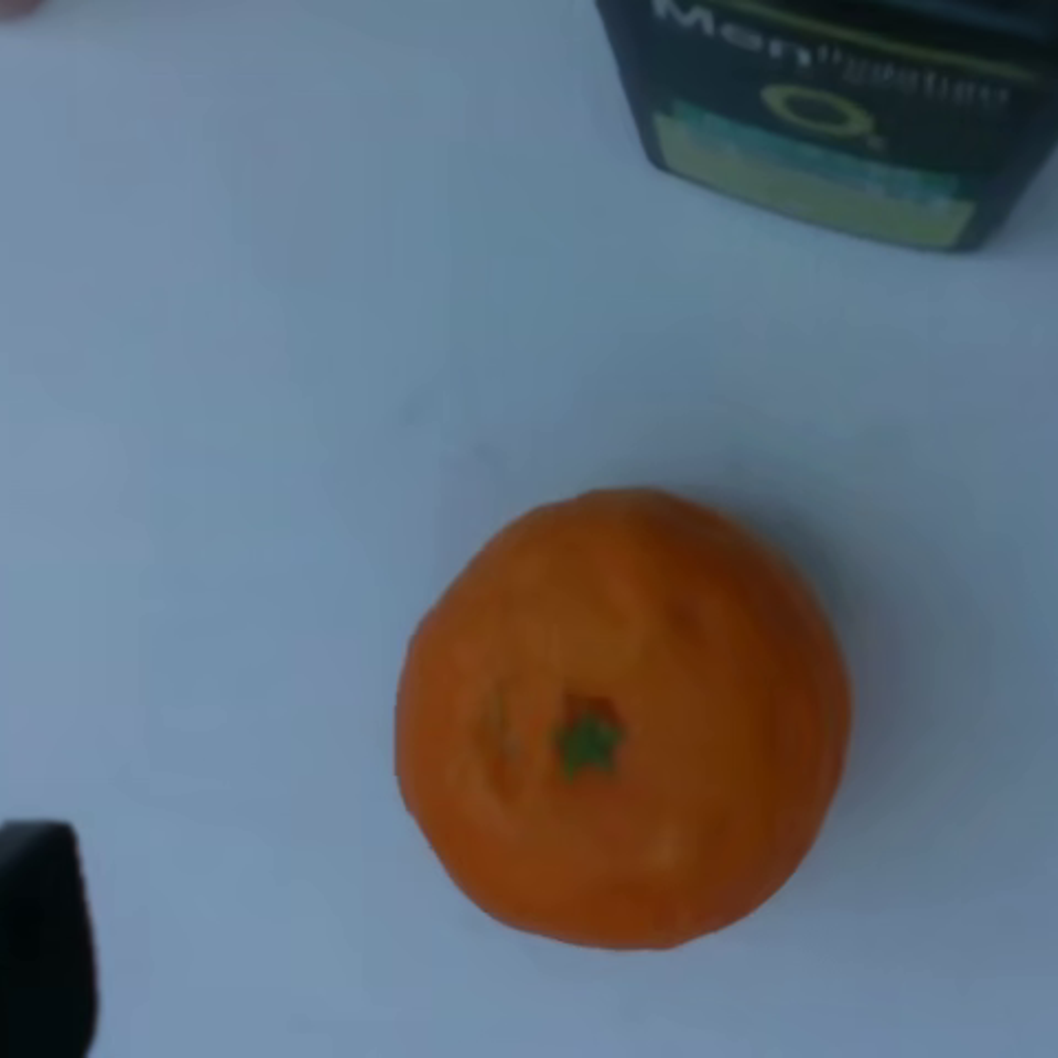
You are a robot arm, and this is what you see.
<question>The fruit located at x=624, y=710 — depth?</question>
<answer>The fruit located at x=624, y=710 sits about 185 millimeters away.</answer>
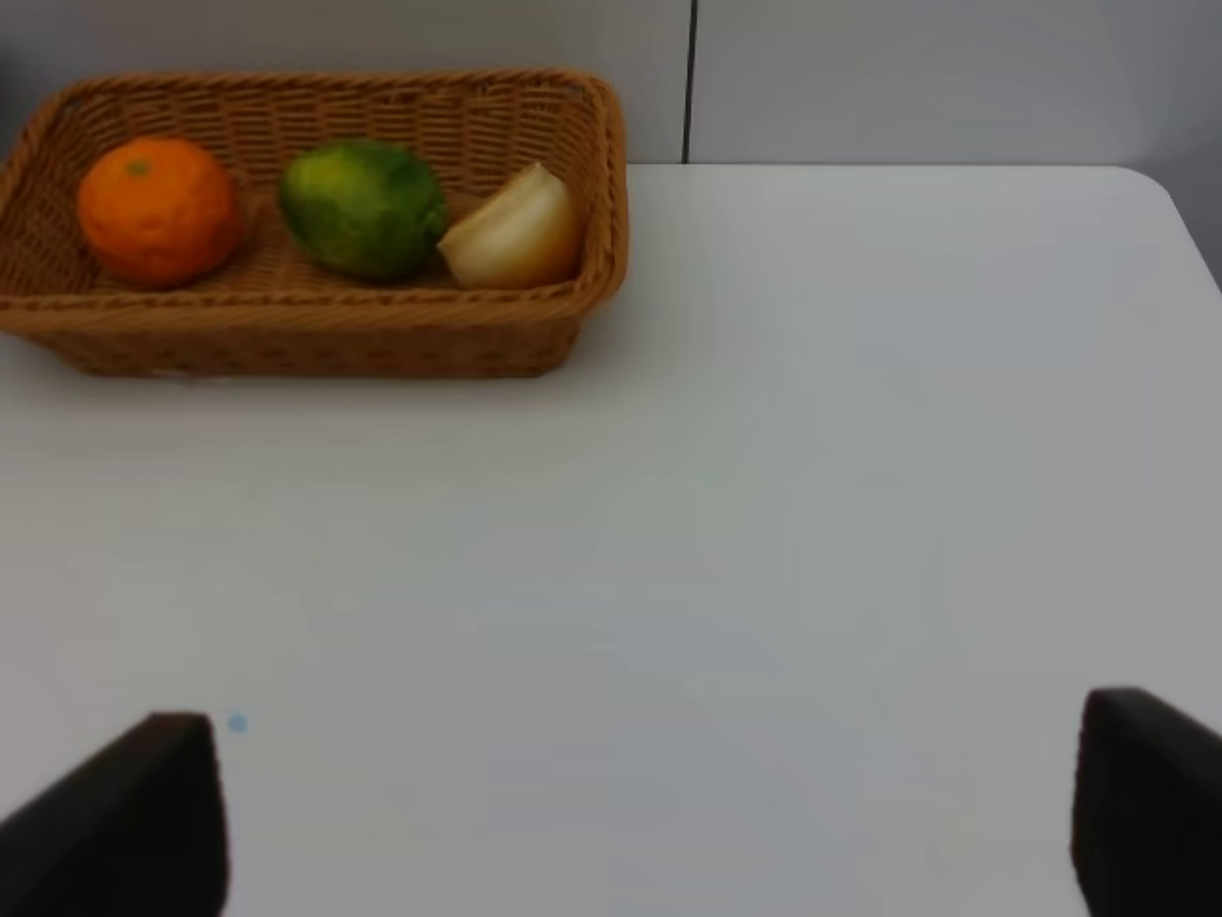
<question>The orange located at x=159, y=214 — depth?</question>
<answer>The orange located at x=159, y=214 sits about 534 millimeters away.</answer>
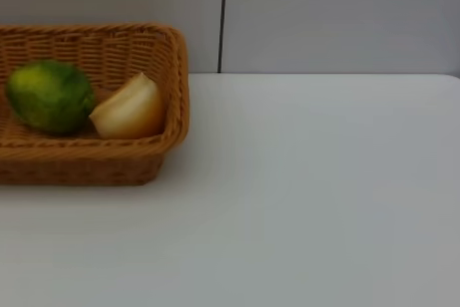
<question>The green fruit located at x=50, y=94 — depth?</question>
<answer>The green fruit located at x=50, y=94 sits about 534 millimeters away.</answer>
